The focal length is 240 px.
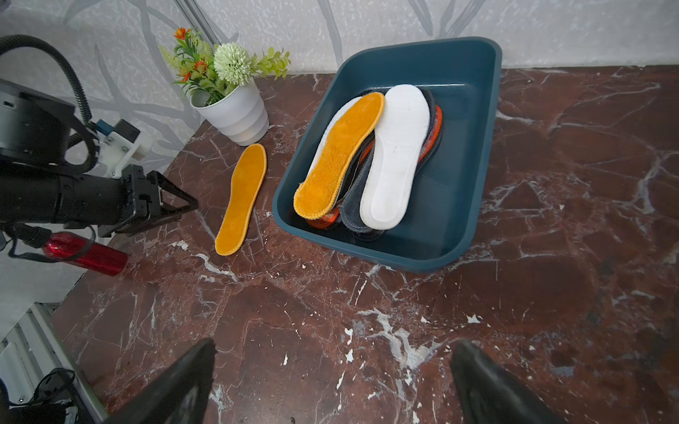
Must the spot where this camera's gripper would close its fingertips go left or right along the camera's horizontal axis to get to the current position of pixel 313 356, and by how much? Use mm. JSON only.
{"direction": "left", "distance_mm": 23}

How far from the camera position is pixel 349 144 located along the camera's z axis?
1.157 ft

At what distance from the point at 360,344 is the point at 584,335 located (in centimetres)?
21.5

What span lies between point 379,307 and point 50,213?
1.220 feet

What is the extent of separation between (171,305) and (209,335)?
102 mm

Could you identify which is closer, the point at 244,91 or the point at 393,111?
the point at 393,111

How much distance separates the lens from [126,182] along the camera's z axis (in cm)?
30.8

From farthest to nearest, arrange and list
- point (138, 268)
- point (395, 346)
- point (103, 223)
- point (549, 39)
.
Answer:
point (138, 268)
point (549, 39)
point (103, 223)
point (395, 346)

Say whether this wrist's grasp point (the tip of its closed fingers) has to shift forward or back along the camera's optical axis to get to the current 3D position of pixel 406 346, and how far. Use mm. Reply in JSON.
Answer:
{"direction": "forward", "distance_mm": 170}

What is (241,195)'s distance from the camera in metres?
0.458

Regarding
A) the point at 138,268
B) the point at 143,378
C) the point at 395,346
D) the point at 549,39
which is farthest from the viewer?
the point at 138,268

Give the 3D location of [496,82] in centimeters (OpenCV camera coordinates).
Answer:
(20.9, -15.4, 30.1)

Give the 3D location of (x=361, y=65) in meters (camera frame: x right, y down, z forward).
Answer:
(0.057, -0.255, 0.442)

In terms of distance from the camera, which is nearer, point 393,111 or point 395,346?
point 395,346

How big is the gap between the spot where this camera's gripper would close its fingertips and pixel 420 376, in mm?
210

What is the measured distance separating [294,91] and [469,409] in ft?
2.033

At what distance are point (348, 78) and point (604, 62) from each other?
1.282ft

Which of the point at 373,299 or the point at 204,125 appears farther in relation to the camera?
the point at 204,125

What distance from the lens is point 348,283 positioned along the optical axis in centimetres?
31.9

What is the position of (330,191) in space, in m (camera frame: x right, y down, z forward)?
(-0.001, -0.027, 0.322)

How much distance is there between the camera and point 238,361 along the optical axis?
12.50 inches

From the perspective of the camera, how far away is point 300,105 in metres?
0.546

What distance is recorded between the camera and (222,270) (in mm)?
396

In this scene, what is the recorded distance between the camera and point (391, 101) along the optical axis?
0.374 meters

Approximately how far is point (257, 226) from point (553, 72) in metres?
0.526

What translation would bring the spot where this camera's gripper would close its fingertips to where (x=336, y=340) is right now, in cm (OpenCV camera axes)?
(0.6, 9.4, 19.6)

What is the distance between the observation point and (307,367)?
28.8 cm
